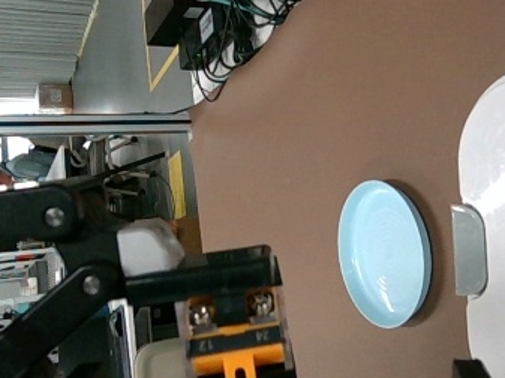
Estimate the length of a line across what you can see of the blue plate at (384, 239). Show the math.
Real size ≈ 18.0 cm
Edge pixels: (374, 180), (395, 325)
Size in the image = √((395 - 374)² + (325 - 180)²) = 147 px
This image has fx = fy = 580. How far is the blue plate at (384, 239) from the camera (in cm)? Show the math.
Distance from the camera = focal length · real size / size in the image = 580 · 18.0 / 147 = 71.0 cm
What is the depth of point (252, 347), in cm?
14.6
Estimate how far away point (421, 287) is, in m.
0.67
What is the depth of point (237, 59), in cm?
111.0
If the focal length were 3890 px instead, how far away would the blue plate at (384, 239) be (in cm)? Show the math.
Distance from the camera = focal length · real size / size in the image = 3890 · 18.0 / 147 = 476.3 cm
